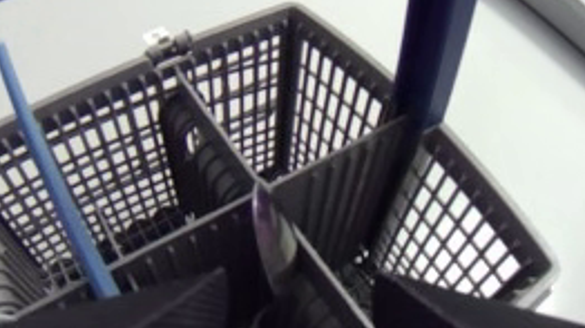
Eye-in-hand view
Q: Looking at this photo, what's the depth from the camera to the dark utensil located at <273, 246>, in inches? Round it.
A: 6 in
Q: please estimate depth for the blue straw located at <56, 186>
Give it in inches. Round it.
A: 4 in
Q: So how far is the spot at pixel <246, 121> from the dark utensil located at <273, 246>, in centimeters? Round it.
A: 11 cm
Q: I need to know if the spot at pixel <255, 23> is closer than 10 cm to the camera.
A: no
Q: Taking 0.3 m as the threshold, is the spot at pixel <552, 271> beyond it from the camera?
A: no
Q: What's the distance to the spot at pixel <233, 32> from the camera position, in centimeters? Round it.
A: 20 cm
